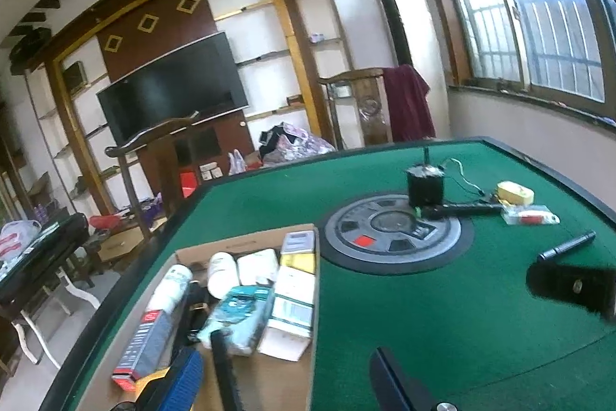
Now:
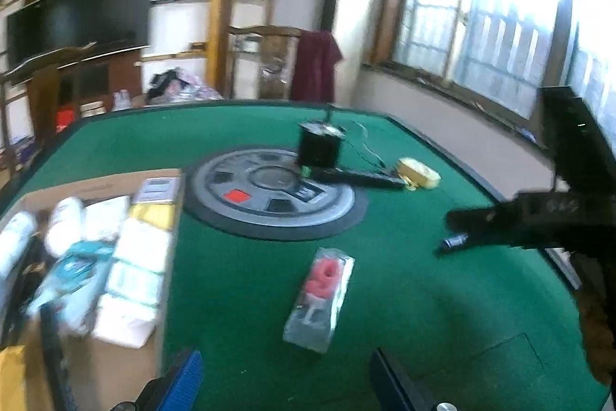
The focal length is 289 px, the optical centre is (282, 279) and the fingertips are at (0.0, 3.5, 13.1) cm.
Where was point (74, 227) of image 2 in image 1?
[232, 275]
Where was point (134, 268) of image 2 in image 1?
[292, 302]
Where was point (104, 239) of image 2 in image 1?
[260, 283]
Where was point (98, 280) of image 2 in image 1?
[259, 313]
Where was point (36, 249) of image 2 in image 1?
[197, 292]
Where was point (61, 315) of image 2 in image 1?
[229, 339]
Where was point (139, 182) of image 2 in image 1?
[281, 237]
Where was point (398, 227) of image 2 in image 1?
[500, 248]
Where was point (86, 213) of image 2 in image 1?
[238, 264]
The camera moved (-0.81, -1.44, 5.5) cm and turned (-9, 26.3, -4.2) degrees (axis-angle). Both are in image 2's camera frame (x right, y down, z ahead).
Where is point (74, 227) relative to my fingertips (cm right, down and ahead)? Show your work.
Match in image 1: (232, 275)
Lens distortion: too large to triangulate
Depth ≈ 19.5 cm
Right of the camera ≈ -17.6 cm
Down from the camera ≈ -4.4 cm
From the fingertips = (right, down, depth) - fingertips = (-17.6, -4.4, 19.5) - (0.0, 3.5, 13.1) = (-17.6, -7.9, 6.4) cm
Is that point where the fingertips would close? no
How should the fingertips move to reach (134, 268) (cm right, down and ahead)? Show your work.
Match in image 1: (292, 302)
Lens distortion: too large to triangulate
Depth ≈ 15.6 cm
Right of the camera ≈ -8.8 cm
Down from the camera ≈ -0.6 cm
From the fingertips = (right, down, depth) - fingertips = (-8.8, -0.6, 15.6) - (0.0, 3.5, 13.1) = (-8.8, -4.1, 2.5) cm
Is that point where the fingertips would close? no
